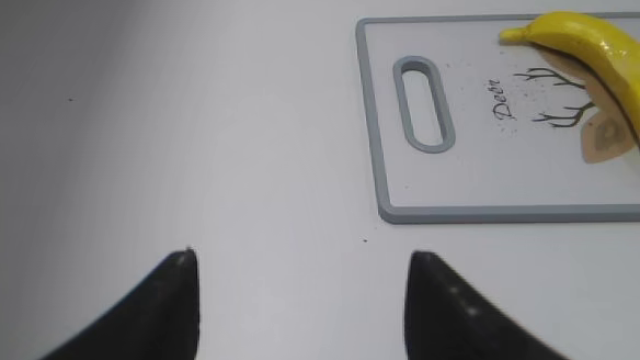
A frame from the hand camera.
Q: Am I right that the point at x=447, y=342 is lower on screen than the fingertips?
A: yes
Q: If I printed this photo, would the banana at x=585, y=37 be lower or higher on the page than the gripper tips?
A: higher
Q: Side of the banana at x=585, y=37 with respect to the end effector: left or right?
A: right
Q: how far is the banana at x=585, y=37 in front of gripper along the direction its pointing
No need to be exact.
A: roughly 36 cm
